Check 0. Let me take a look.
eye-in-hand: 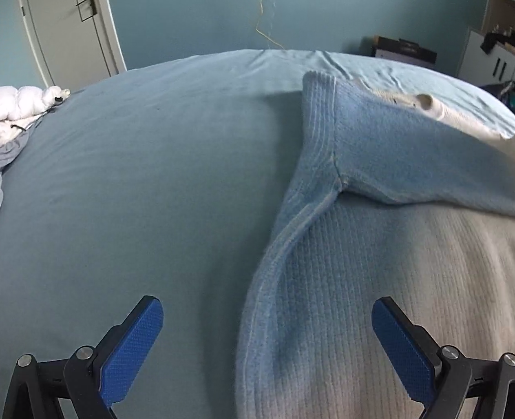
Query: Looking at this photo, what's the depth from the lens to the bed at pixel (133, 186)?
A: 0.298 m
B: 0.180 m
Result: A
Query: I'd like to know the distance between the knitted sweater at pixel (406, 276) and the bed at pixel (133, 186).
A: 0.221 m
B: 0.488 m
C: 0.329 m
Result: C
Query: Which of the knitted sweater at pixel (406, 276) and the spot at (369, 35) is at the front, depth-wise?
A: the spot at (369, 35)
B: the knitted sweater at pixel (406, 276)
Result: B
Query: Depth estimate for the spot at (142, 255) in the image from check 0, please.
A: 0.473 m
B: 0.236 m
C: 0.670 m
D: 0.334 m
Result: B
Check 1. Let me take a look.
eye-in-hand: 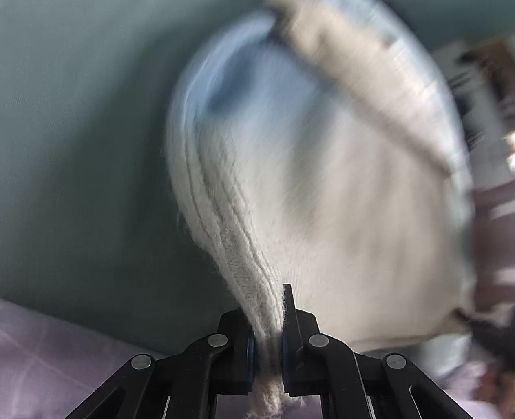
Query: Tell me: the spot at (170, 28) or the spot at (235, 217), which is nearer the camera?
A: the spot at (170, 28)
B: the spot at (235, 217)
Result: B
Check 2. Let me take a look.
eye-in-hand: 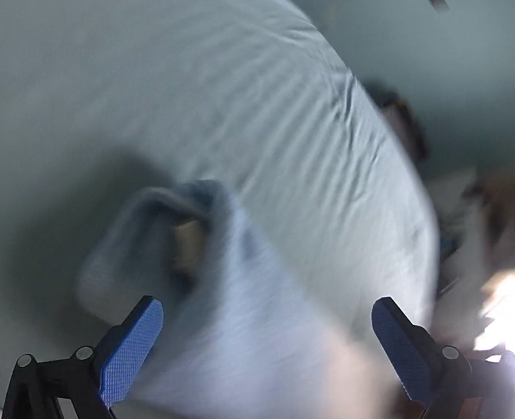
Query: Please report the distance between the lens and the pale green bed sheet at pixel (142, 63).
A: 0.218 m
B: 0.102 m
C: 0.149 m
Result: A
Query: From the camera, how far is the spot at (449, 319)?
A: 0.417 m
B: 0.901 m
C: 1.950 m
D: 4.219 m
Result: B
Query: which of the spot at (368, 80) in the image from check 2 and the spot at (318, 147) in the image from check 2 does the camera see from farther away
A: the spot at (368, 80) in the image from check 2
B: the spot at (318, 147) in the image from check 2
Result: A
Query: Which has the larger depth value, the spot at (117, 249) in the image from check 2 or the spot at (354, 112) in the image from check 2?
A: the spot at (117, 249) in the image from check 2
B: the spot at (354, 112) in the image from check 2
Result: B
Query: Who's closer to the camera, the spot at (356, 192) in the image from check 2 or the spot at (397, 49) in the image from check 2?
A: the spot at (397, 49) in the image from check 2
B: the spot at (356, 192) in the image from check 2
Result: B
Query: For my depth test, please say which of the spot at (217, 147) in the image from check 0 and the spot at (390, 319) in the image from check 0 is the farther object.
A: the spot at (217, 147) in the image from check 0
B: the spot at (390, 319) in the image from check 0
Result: A
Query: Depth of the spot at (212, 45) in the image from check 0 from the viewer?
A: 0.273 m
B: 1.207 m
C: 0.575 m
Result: B
